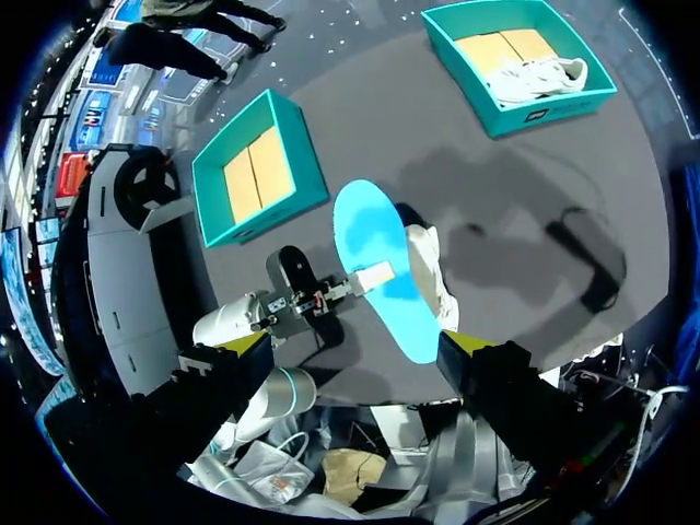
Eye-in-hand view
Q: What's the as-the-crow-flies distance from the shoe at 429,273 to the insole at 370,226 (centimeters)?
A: Approximately 19.1 cm.
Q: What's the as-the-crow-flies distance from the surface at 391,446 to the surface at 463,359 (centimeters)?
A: Approximately 122.5 cm.
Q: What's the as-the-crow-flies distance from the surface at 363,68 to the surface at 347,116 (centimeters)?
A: Approximately 15.8 cm.
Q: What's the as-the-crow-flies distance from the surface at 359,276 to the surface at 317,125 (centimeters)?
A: Approximately 47.9 cm.
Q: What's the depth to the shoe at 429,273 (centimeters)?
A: The depth is 41.4 cm.
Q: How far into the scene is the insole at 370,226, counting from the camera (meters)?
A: 0.283 m.
